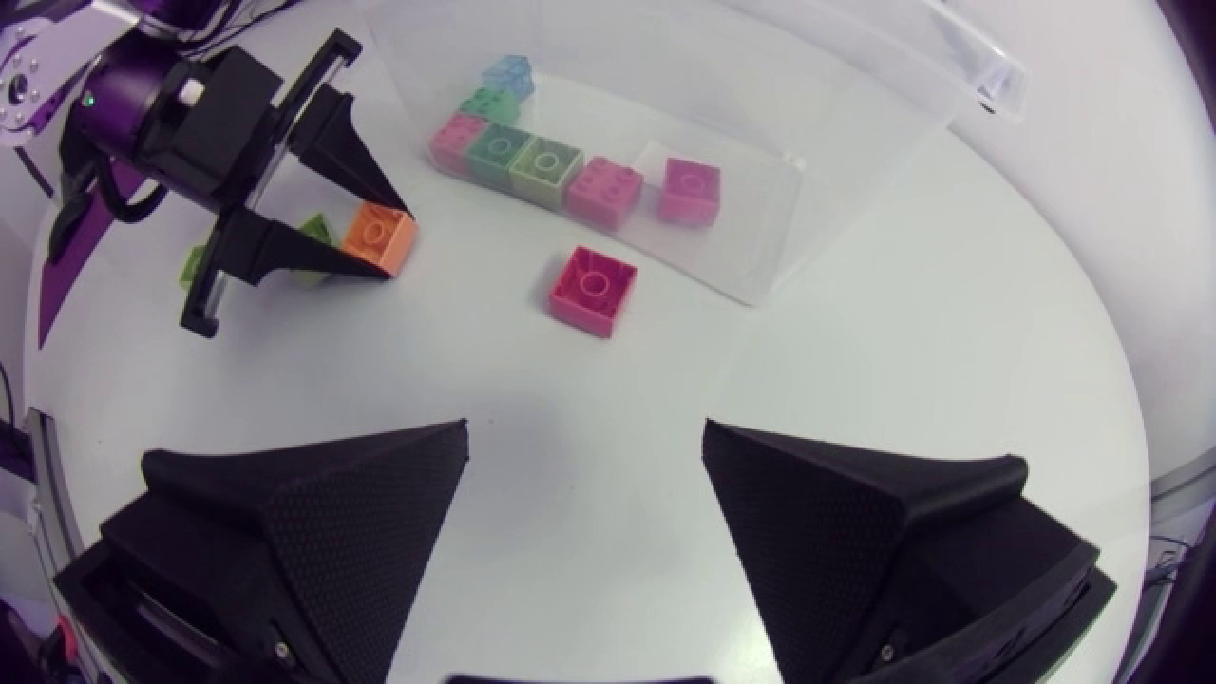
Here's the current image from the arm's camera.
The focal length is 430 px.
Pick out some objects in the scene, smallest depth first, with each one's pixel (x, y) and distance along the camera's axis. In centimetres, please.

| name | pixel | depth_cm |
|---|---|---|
| clear plastic container | [806, 109] | 11.4 |
| blue toy brick | [513, 73] | 16.6 |
| magenta toy brick | [690, 196] | 18.3 |
| green toy brick | [494, 105] | 18.9 |
| magenta toy brick | [605, 192] | 21.1 |
| magenta toy brick | [591, 291] | 21.1 |
| green toy brick | [318, 228] | 21.6 |
| green toy brick | [542, 173] | 22.1 |
| green toy brick | [491, 158] | 23.0 |
| magenta toy brick | [449, 147] | 23.6 |

